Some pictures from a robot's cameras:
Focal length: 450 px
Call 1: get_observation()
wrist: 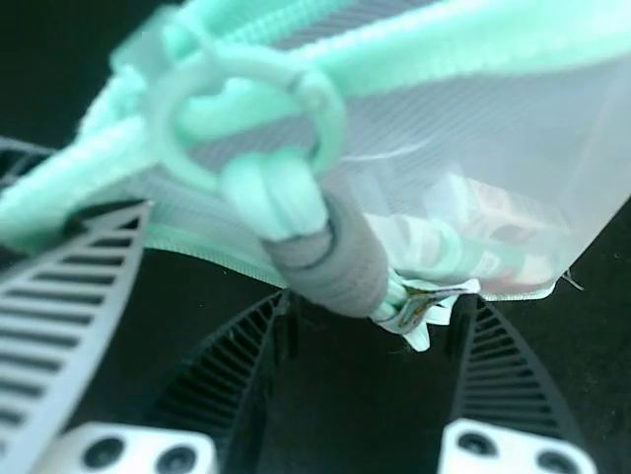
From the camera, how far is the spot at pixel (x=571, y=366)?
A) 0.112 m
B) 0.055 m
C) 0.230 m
C

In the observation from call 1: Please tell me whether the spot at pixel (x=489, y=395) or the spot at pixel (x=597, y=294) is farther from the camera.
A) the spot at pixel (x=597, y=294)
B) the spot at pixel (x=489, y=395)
A

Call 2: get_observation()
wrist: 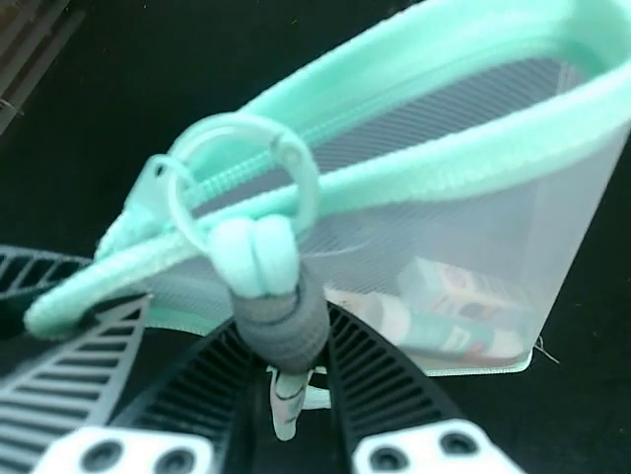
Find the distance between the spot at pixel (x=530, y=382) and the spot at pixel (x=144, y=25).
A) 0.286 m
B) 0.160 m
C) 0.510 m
C

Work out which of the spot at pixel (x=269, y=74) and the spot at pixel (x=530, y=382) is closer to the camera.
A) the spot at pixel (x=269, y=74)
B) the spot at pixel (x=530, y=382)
B

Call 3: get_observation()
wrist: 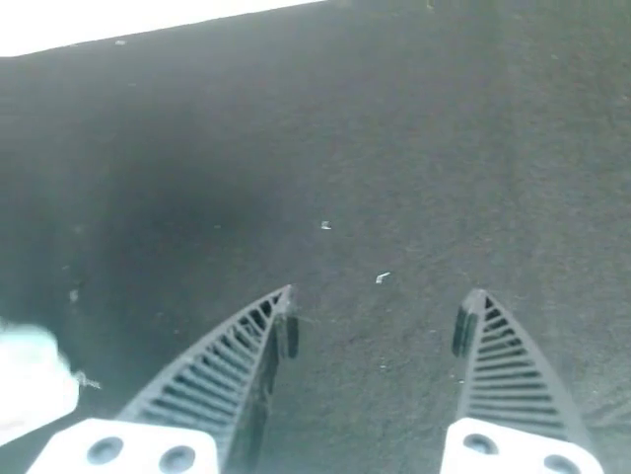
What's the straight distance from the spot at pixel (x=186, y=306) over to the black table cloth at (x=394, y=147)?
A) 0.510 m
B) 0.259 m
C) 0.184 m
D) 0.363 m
C

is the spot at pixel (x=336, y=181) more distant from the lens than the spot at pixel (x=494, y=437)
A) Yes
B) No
A

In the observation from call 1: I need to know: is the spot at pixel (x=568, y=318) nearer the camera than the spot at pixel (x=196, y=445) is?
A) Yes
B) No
B

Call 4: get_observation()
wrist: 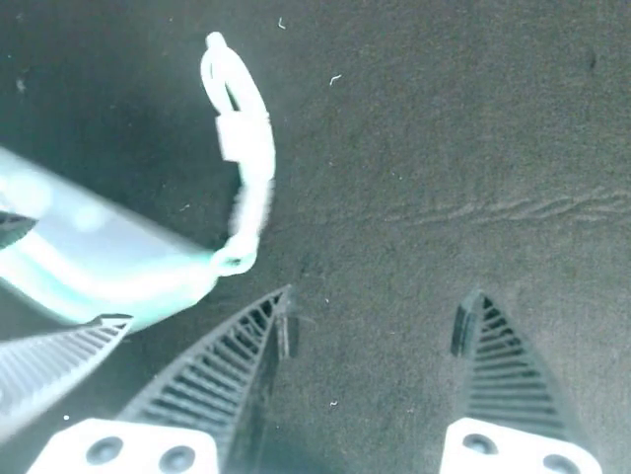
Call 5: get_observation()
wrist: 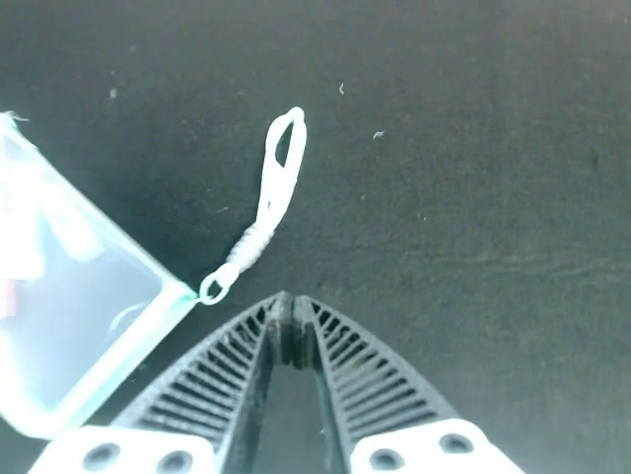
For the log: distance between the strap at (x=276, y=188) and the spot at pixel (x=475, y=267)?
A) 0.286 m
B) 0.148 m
B

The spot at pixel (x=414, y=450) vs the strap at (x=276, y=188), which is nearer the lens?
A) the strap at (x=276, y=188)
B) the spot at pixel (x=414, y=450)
B

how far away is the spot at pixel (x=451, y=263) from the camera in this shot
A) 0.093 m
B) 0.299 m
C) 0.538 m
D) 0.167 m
B

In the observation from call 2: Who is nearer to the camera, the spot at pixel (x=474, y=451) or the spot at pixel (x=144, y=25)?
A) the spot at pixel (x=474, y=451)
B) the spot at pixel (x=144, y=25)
A

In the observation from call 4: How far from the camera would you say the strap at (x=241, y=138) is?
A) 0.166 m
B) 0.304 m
B

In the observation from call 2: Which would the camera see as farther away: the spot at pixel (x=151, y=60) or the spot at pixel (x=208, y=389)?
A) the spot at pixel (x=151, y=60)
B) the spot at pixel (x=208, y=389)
A

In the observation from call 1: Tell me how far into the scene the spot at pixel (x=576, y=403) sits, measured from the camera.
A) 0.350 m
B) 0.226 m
B

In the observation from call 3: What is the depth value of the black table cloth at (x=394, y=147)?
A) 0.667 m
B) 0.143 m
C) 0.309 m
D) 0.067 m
C

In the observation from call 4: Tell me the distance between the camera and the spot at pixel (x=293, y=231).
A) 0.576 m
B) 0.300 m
B

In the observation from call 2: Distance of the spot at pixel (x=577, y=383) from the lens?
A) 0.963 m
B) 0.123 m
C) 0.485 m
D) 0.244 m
D

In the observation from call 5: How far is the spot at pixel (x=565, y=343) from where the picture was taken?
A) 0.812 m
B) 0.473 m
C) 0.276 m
C

